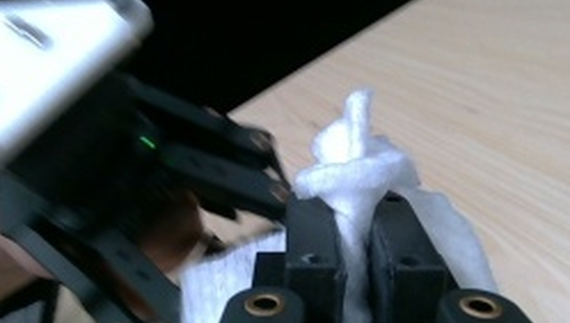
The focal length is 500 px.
estimated depth of the white wipe located at (351, 170) (millimetres): 98
distance from camera to point (111, 260) (millimetres): 166
closer to viewer point (417, 221) vs point (447, 21): point (417, 221)
closer to viewer point (117, 170) vs point (408, 10): point (117, 170)
point (111, 260) to the white wipe located at (351, 170) dist (millimetres): 104
point (117, 250) depth estimate (millimetres): 167
depth reading for point (239, 198) (millimetres): 179
